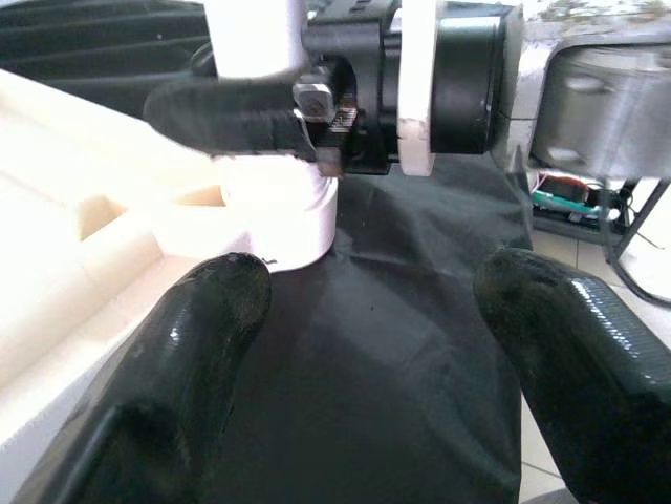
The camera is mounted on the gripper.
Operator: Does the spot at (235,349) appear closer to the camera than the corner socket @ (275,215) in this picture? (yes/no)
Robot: Yes.
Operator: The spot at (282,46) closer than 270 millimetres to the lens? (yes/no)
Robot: Yes.
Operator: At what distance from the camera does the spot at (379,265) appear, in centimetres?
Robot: 23.9 centimetres.
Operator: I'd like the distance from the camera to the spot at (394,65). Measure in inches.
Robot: 5.0 inches.
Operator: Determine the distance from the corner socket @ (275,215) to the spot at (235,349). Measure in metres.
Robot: 0.130 metres.
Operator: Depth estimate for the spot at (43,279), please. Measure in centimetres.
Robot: 17.6 centimetres.
